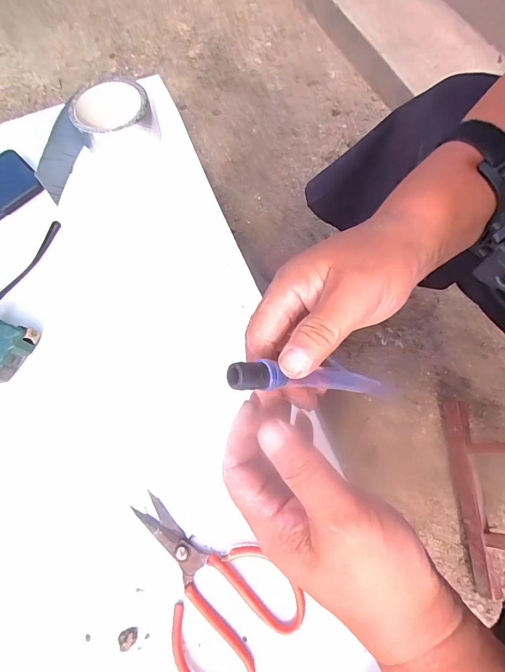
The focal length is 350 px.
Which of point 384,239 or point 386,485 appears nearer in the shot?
point 384,239

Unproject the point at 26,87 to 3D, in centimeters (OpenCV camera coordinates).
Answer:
(-67.0, -73.8, 104.7)

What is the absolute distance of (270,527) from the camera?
18.4 cm

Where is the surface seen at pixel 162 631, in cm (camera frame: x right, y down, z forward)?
(-7.0, 23.2, 27.5)

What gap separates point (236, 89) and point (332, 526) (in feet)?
3.761

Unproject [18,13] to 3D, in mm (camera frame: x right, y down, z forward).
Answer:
(-773, -1068, 1168)

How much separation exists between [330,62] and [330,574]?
125.1 centimetres

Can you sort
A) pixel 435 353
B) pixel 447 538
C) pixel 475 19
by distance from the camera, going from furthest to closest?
pixel 475 19 → pixel 435 353 → pixel 447 538

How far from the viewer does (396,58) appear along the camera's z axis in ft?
2.926

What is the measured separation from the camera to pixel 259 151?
3.015ft

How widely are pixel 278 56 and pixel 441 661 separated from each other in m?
1.315

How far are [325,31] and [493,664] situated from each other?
137.0cm

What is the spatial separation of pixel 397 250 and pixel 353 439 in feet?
1.715

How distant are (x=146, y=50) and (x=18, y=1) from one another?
543 mm

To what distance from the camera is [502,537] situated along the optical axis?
55.6cm

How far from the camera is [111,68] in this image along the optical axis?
1.061m

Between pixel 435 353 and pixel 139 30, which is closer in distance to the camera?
pixel 435 353

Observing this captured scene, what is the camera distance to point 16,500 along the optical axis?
30.8 centimetres

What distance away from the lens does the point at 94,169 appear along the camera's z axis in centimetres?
44.8

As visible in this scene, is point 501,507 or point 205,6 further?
point 205,6

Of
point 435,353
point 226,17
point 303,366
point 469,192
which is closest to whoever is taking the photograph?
point 303,366

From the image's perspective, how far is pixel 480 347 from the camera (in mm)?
712

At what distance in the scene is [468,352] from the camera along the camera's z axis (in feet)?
2.332
